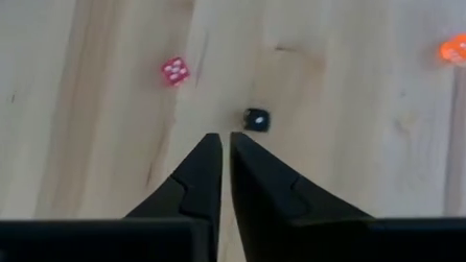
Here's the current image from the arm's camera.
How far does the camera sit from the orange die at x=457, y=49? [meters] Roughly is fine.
0.21 meters
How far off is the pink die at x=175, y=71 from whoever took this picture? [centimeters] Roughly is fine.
20 centimeters
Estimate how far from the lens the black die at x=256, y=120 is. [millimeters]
200 millimeters
